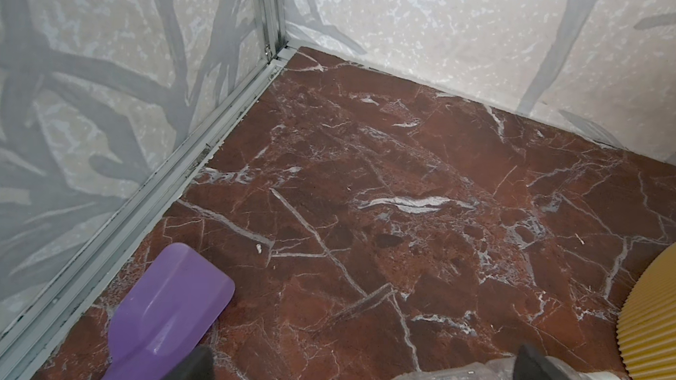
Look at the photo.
Q: Which image direction, right or left, takes a centred tool toward the purple spatula at (171, 307)?
A: Left
Q: Should the gripper head left in the camera's view if it wants to get sideways closer to the purple spatula at (171, 307)?
A: Yes
